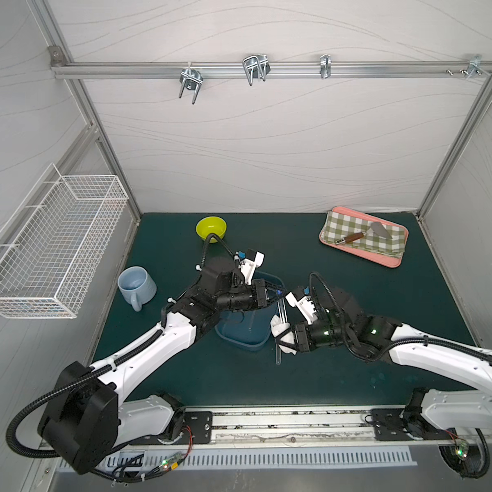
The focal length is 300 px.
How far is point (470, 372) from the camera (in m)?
0.466
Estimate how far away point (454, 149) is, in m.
1.020
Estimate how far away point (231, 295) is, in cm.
67.0
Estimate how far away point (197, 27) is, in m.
0.762
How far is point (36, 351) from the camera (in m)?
0.721
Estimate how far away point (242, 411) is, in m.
0.786
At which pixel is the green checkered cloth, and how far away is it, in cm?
(353, 228), 118.5 cm
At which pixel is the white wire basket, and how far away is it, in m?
(39, 263), 0.689 m
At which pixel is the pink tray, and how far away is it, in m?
(383, 242), 1.142 m
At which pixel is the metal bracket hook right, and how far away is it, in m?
(474, 66), 0.780 m
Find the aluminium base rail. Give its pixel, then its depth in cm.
(247, 424), 76.4 cm
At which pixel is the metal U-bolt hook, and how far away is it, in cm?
(192, 79), 81.8 cm
